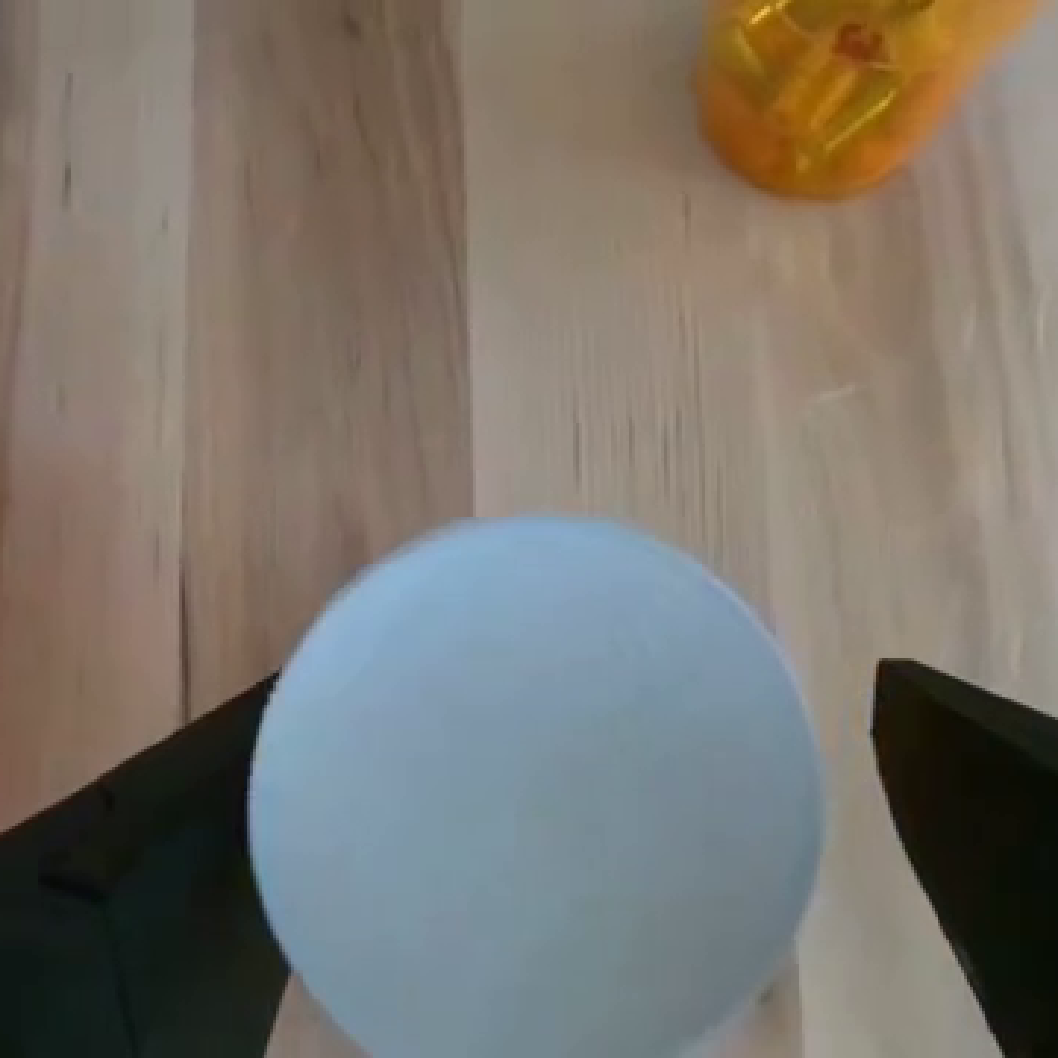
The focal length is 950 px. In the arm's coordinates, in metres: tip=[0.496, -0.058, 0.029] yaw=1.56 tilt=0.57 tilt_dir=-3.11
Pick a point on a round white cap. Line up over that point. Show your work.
Round white cap: at (539, 786)
Spot straight below the gripper: (625, 691)
Error right in the picture ~ -0.009 m
Error up in the picture ~ -0.009 m
Picture right, in the arm's axes = (cos(yaw), sin(yaw)) = (cos(1.56), sin(1.56)) = (0.011, 1.000)
Picture up, in the arm's axes = (-sin(yaw), cos(yaw)) = (-1.000, 0.011)
Move = error right * picture right + error up * picture up = -0.009 * (0.011, 1.000) + (-0.009) * (-1.000, 0.011) = (0.009, -0.009) m
Target = tip + move = (0.496, -0.058) + (0.009, -0.009) = (0.505, -0.067) m
Distance to move = sqrt(0.009**2 + (-0.009)**2) = 0.013 m
Lined up already (within 0.02 m)? 0.013 < 0.02, so yes
